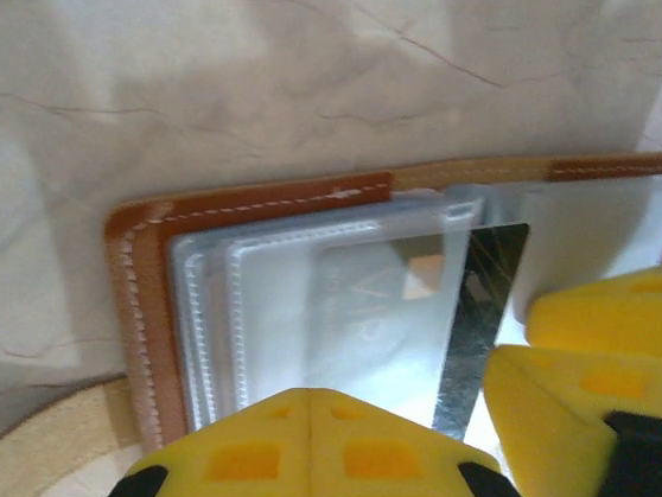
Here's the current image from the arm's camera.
- Measure the straight-line distance from the beige strap seen at 18,473 to point 430,113.
- 112 millimeters
- Estimate depth: point 226,61.
- 77 millimeters
- How much is the distance from point 120,280 to point 463,227?
- 71 millimeters
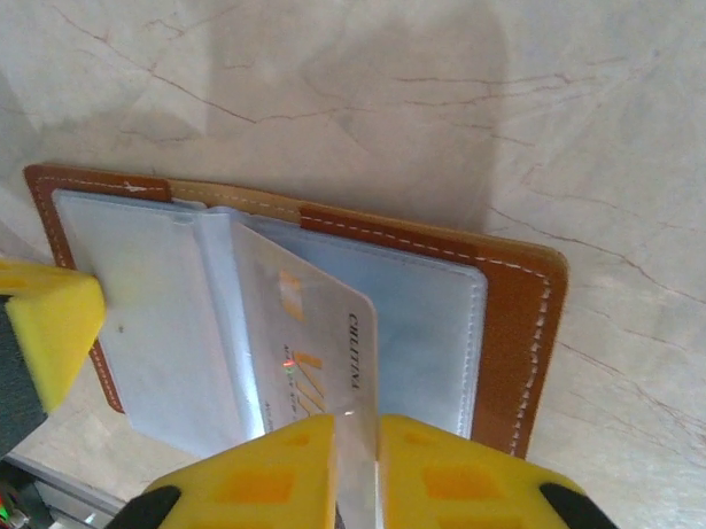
- Measure the straight-line distance from the pale credit card seen at 316,323 to point 29,13.
- 111 millimeters
- Estimate depth: the card holder seen at 514,323.
- 92 millimeters
- How much is the distance from point 66,207 to the card holder seen at 514,323?
- 130 millimeters
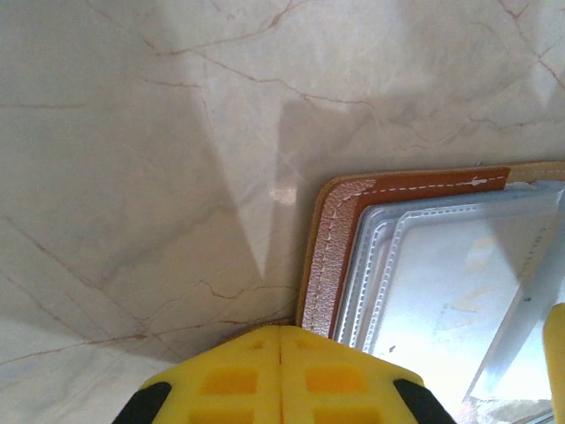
- Measure the straight-line distance from point 286,151 to point 364,34.
- 26 millimeters
- Estimate depth: point 365,46.
- 65 millimeters
- How much is the distance from the card holder seen at 328,256 to point 365,46?
- 45 millimeters
